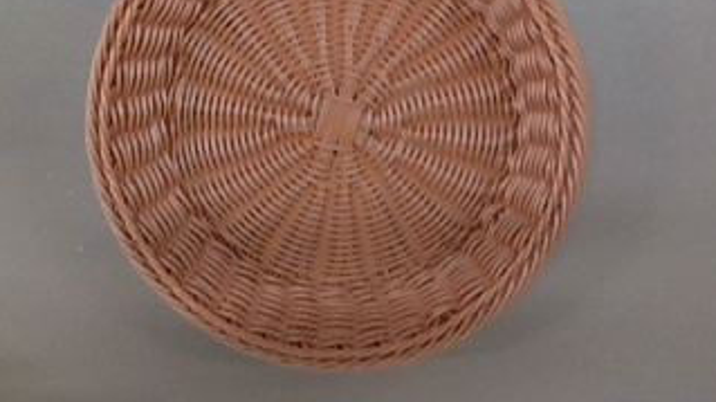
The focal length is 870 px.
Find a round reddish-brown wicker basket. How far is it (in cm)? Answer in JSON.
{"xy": [340, 99], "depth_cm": 54.5}
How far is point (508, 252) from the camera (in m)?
0.53
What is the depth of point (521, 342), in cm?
58.4
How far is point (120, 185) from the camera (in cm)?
52.0
